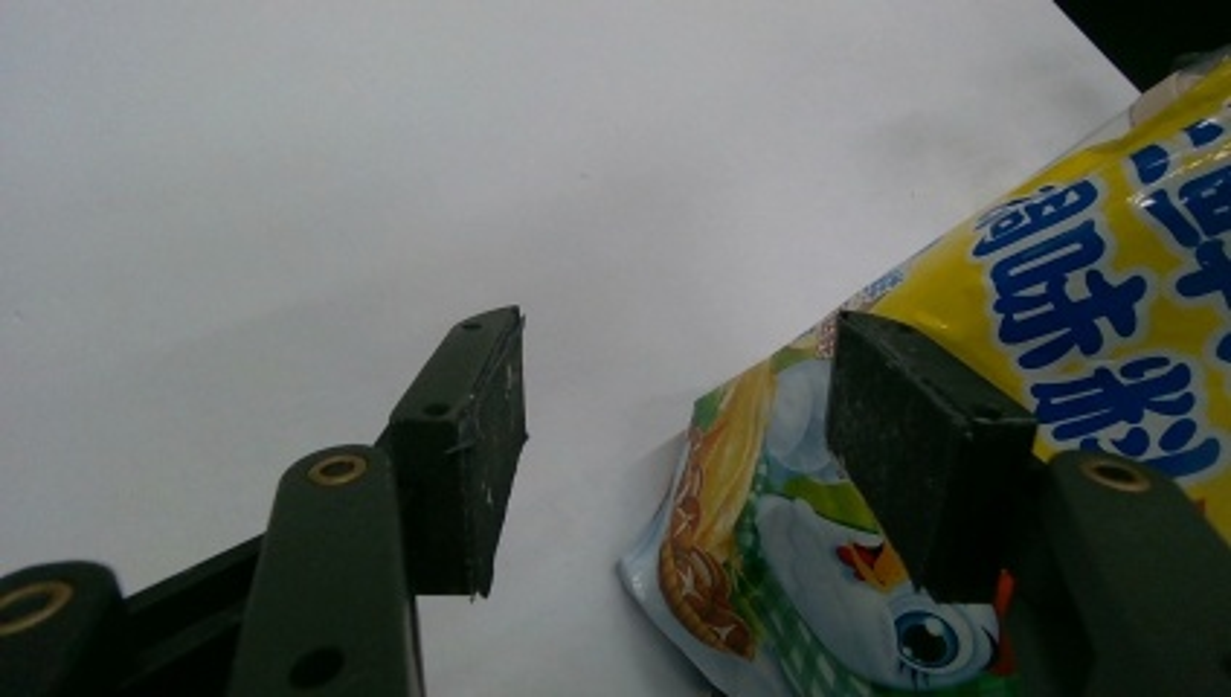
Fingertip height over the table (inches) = 3.2
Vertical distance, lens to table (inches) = 6.8
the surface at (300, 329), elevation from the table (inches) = 0.0
